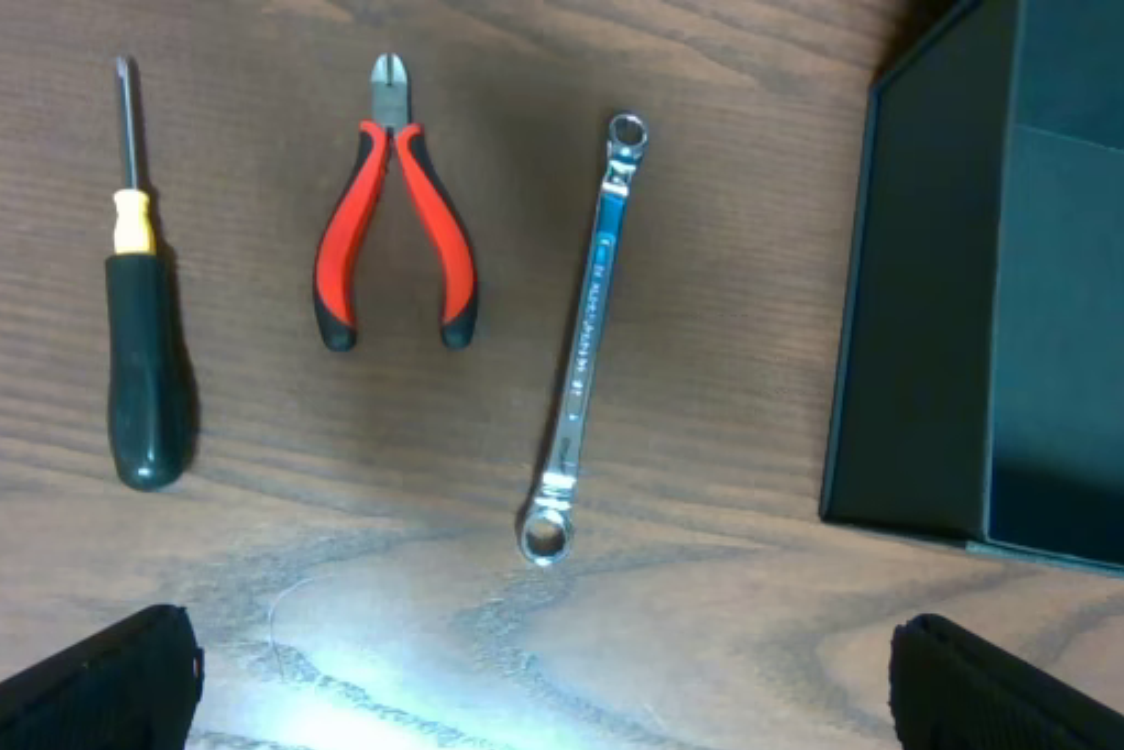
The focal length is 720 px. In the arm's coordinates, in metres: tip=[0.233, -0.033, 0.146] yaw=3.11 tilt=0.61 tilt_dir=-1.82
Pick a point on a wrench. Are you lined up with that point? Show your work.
Wrench: pixel (546, 520)
Where the gripper would land if it went straight down: (476, 554)
Gap right in the image ≈ 0.024 m
Gap up in the image ≈ 0.013 m
Image right, in the arm's axes = (cos(yaw), sin(yaw)) = (cos(3.11), sin(3.11)) = (-1.000, 0.032)
Image up, in the arm's axes = (-sin(yaw), cos(yaw)) = (-0.032, -1.000)
Move = gap right × image right + gap up × image up = 0.024 × (-1.000, 0.032) + 0.013 × (-0.032, -1.000) = (-0.024, -0.012) m
Goal = tip + move = (0.233, -0.033) + (-0.024, -0.012) = (0.209, -0.045) m
Distance to move = √((-0.024)² + (-0.012)²) = 0.027 m
Lined up (within 0.02 m)? 0.027 ≥ 0.02, so no
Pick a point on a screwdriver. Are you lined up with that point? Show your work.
Screwdriver: pixel (150, 381)
Where the gripper would land if it went straight down: (476, 554)
Gap right in the image ≈ -0.104 m
Gap up in the image ≈ 0.055 m
Image right, in the arm's axes = (cos(yaw), sin(yaw)) = (cos(3.11), sin(3.11)) = (-1.000, 0.032)
Image up, in the arm's axes = (-sin(yaw), cos(yaw)) = (-0.032, -1.000)
Move = gap right × image right + gap up × image up = -0.104 × (-1.000, 0.032) + 0.055 × (-0.032, -1.000) = (0.102, -0.058) m
Goal = tip + move = (0.233, -0.033) + (0.102, -0.058) = (0.335, -0.091) m
Distance to move = √(0.102² + (-0.058)²) = 0.117 m
Lined up (within 0.02 m)? 0.117 ≥ 0.02, so no
